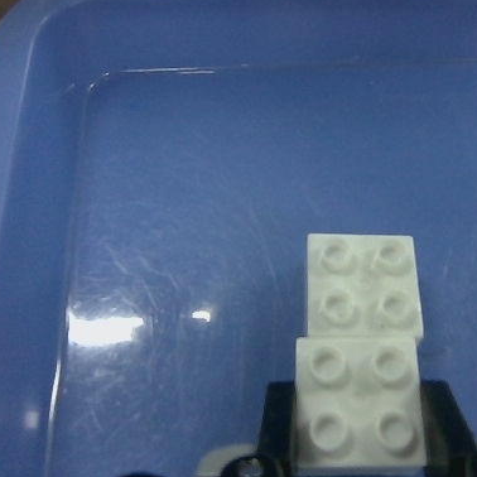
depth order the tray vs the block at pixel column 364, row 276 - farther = tray
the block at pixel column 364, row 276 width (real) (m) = 0.032
